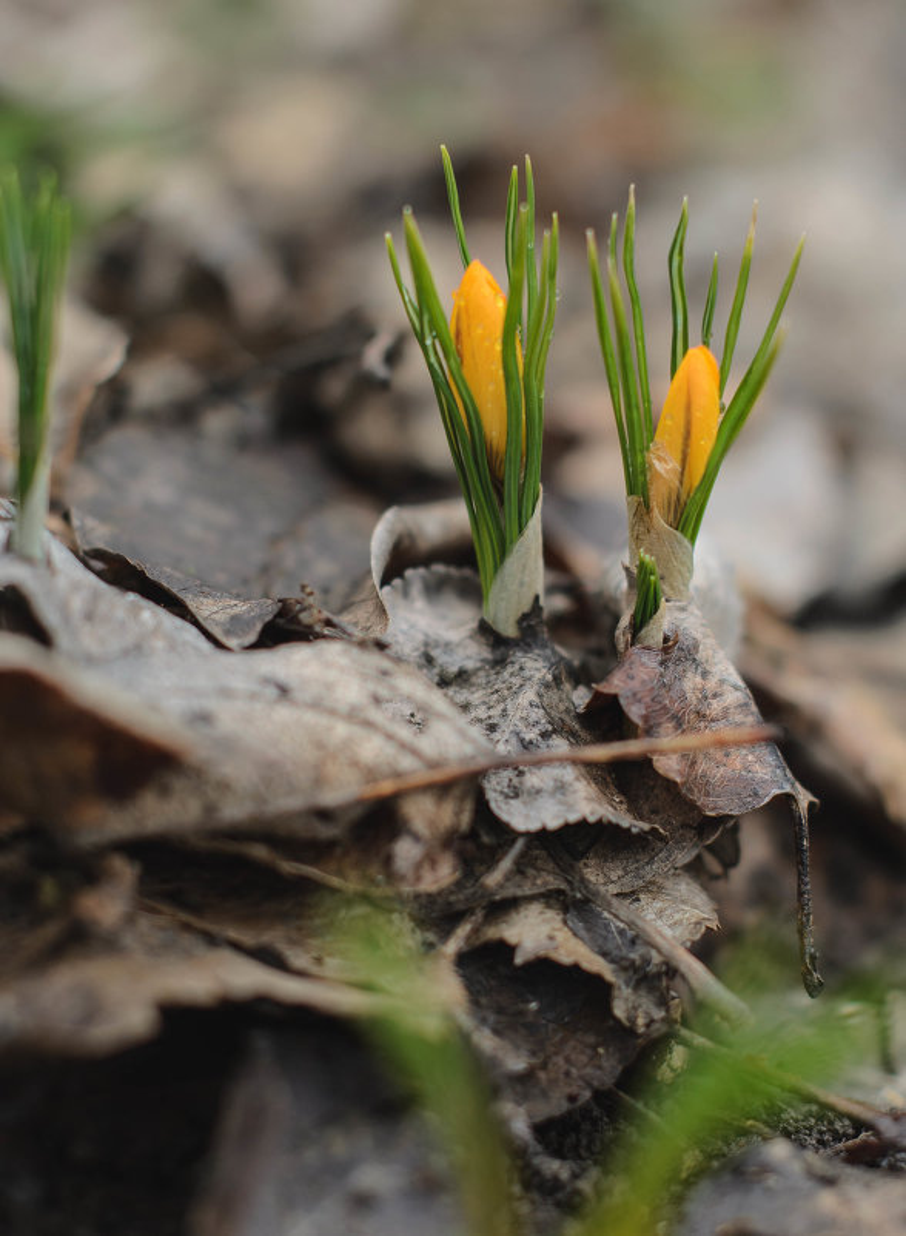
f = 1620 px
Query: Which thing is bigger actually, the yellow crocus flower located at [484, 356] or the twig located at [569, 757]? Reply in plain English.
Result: The twig is bigger in reality.
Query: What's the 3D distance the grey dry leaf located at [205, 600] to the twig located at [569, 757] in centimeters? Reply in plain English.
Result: Roughly 6.8 centimetres in a straight line.
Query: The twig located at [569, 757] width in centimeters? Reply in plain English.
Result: That'd be about 0.2 centimetres.
